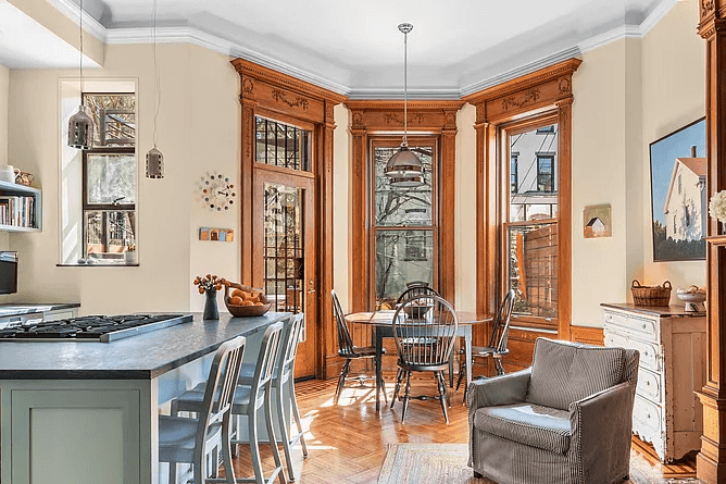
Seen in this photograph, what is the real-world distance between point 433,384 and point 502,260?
1.45 m

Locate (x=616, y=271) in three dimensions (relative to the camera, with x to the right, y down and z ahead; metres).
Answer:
(2.10, 0.25, 4.67)

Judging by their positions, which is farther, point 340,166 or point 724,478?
point 340,166

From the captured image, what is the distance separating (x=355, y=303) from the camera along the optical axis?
6353 millimetres

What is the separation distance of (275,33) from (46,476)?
4.48 m

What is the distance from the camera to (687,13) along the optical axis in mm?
3929

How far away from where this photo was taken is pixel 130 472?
173cm

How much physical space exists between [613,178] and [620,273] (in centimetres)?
80

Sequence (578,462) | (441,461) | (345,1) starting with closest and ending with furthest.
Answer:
1. (578,462)
2. (441,461)
3. (345,1)

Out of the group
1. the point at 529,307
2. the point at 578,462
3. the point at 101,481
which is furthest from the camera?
the point at 529,307

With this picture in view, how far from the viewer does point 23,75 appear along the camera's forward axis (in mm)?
5185

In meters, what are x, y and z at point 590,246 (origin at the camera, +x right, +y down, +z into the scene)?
(2.00, 0.04, 4.98)

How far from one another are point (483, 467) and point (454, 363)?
8.52 feet

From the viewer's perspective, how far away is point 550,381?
130 inches

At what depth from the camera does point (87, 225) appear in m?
5.20

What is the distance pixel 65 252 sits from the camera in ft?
16.7

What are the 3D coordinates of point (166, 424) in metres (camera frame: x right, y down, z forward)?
(-0.80, 0.76, 2.42)

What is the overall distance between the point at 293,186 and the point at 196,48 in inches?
61.7

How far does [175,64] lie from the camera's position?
508 cm

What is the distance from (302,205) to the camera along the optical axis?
6088mm

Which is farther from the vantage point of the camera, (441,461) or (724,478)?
(441,461)

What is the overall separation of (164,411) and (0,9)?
9.69 ft
